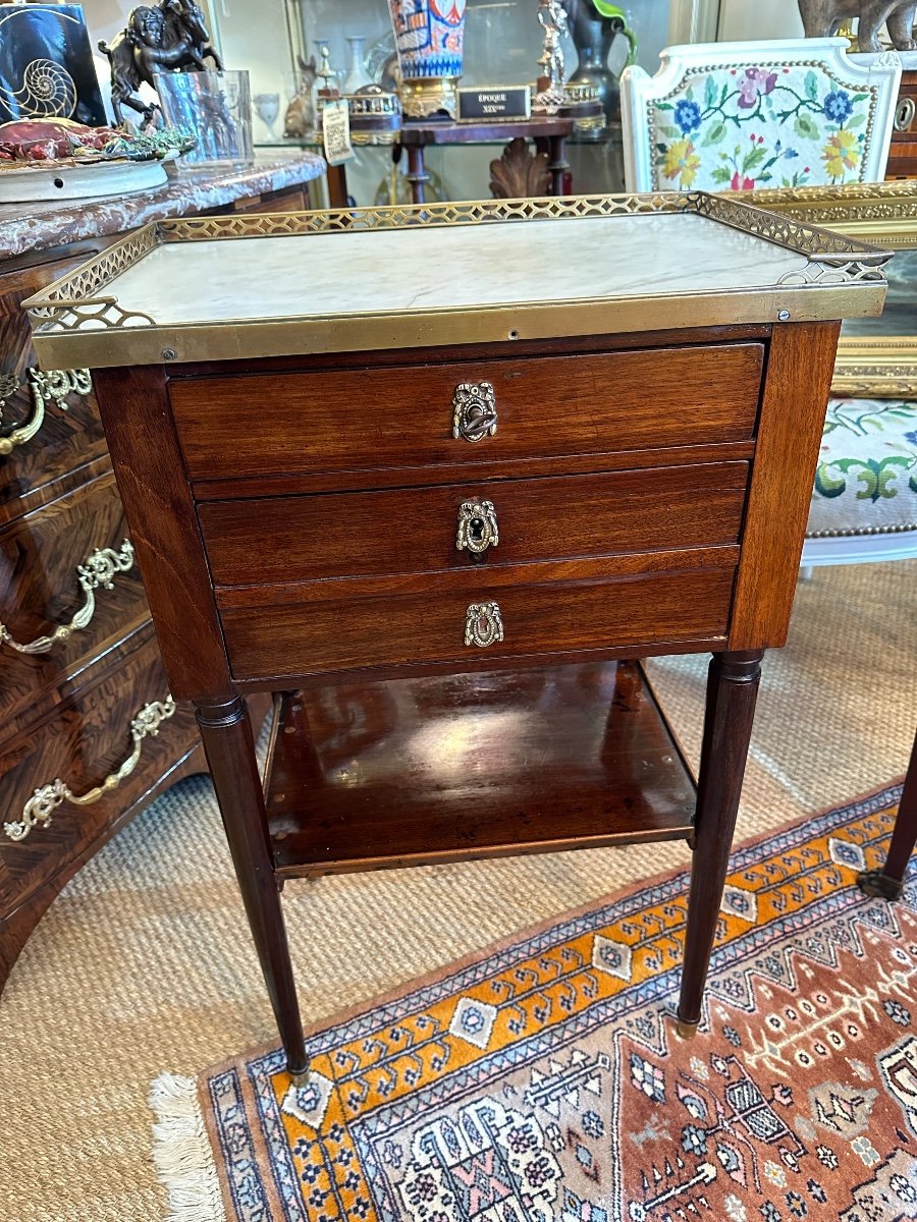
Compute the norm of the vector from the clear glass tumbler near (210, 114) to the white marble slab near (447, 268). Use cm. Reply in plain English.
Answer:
The white marble slab near (447, 268) lies at a distance from the clear glass tumbler near (210, 114) of about 57.1 cm.
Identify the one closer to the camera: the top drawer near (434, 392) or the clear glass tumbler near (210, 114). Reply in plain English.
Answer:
When the top drawer near (434, 392) and the clear glass tumbler near (210, 114) are compared by distance to the camera, the closer is the top drawer.
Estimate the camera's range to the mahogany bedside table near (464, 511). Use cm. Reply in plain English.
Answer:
The mahogany bedside table near (464, 511) has a depth from the camera of 68.4 cm.
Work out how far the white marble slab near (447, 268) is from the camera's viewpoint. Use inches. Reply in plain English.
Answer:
The distance between the lens and the white marble slab near (447, 268) is 28.8 in.
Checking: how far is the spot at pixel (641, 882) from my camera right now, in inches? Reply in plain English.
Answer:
In this image, the depth of the spot at pixel (641, 882) is roughly 45.2 in.
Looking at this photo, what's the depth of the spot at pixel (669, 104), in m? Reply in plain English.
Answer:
The distance from the camera to the spot at pixel (669, 104) is 1.325 m.
